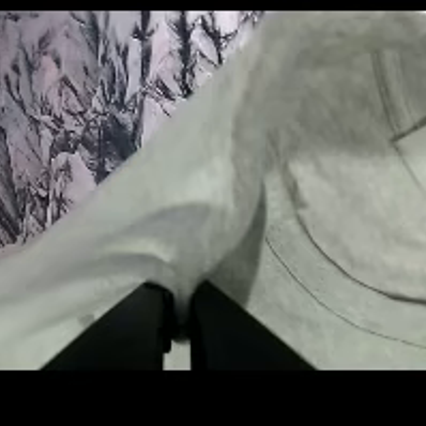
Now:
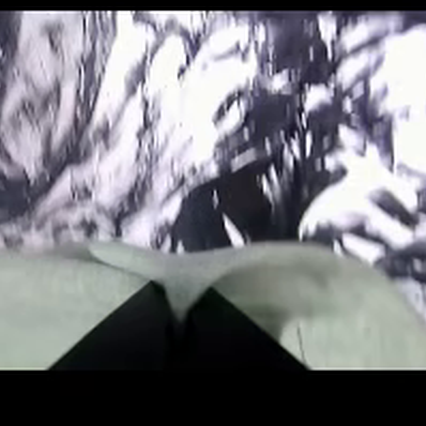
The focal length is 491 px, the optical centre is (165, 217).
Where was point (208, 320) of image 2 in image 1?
on the gripper
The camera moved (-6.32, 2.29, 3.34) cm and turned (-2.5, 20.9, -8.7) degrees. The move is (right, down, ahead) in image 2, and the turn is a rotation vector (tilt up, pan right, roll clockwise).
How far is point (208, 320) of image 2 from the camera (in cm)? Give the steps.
In image 1: it moves with the camera, so can't triangulate
Depth by eye ≈ 12.3 cm
